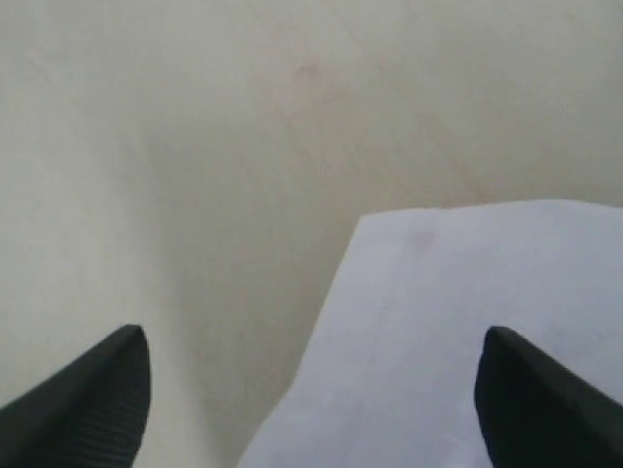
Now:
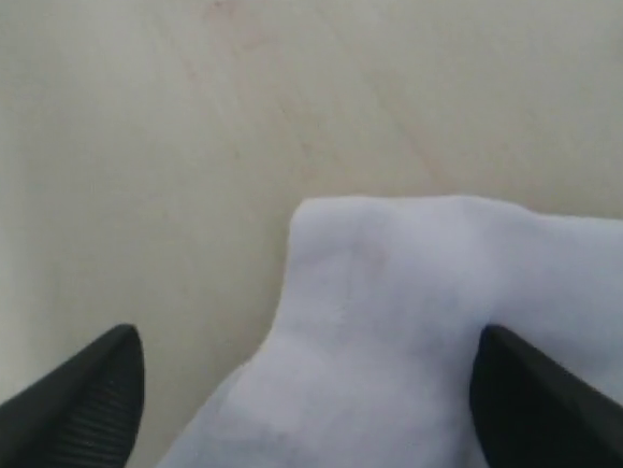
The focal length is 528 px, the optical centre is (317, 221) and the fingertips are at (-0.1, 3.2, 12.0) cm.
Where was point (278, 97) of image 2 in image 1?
[352, 137]
